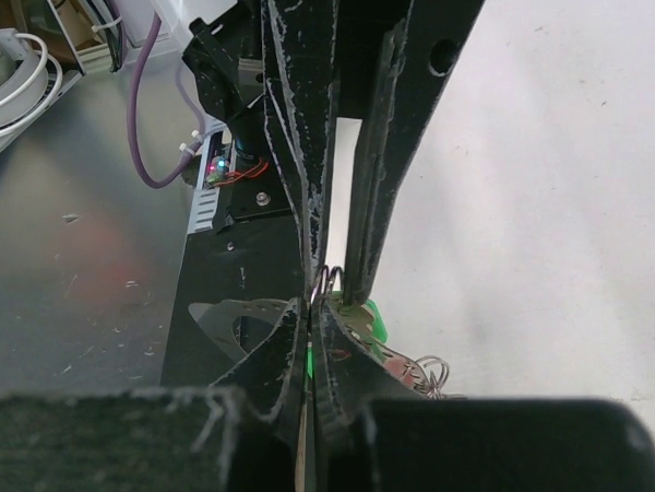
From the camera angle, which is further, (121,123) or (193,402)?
(121,123)

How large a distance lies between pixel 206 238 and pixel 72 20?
454 millimetres

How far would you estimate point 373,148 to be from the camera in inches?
5.52

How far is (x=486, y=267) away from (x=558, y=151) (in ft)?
0.440

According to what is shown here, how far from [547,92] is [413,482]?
497mm

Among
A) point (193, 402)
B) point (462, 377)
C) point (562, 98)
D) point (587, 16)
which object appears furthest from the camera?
point (587, 16)

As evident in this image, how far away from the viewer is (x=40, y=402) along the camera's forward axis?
0.107 feet

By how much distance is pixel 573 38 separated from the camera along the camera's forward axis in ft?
1.609

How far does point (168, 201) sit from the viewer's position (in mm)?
491

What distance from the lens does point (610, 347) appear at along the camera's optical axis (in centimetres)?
30.7

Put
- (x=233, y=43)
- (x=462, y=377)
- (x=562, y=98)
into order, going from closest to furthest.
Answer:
(x=462, y=377), (x=233, y=43), (x=562, y=98)

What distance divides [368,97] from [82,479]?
135 millimetres

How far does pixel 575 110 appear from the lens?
432 millimetres

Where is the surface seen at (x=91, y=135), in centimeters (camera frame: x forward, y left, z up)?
(59.8, 30.5, 14.3)

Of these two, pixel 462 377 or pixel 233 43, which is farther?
pixel 233 43

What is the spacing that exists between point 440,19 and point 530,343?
256 millimetres

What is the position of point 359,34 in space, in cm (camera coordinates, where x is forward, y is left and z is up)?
(13.5, -0.9, 6.0)

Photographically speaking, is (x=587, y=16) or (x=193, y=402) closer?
(x=193, y=402)

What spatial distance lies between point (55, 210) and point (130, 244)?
134mm

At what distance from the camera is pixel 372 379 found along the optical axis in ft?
0.270

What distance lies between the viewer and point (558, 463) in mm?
30

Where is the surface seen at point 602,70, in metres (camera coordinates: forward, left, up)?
(0.455, -0.262, 0.167)

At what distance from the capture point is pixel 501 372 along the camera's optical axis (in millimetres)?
313
